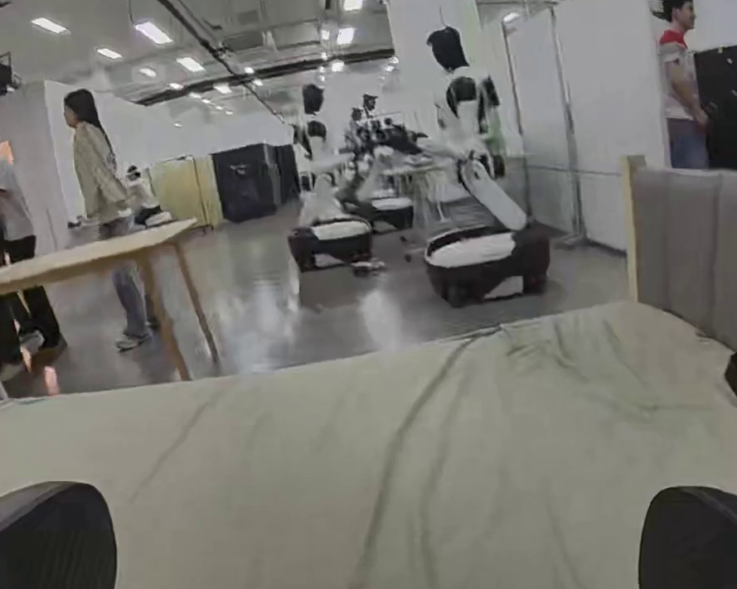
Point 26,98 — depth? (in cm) ~541 centimetres
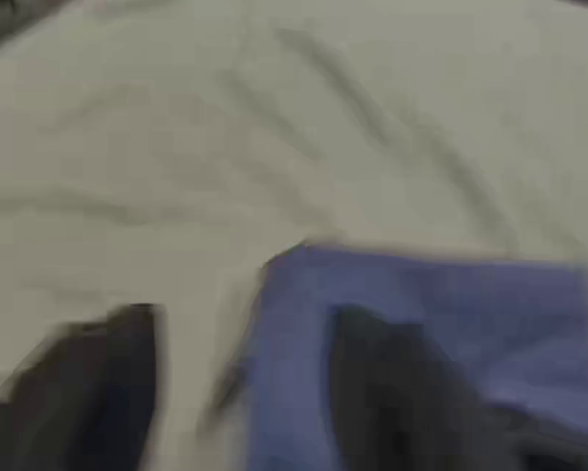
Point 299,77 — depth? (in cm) ~45 centimetres
